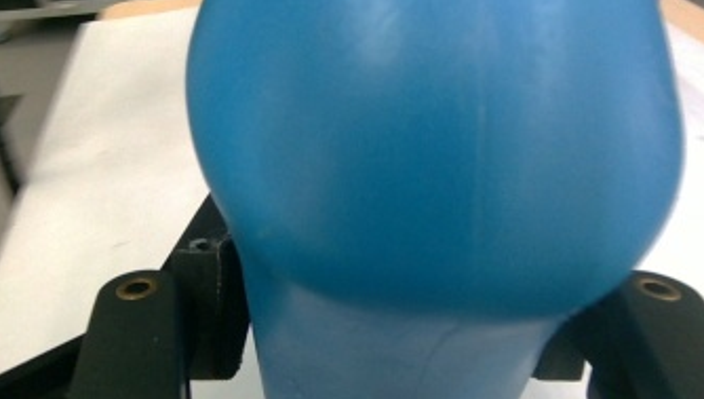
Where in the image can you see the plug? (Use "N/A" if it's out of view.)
N/A
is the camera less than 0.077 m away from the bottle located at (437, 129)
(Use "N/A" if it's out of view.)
yes
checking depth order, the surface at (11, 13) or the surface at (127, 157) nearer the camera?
the surface at (127, 157)
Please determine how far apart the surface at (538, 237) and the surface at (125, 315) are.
0.054 m
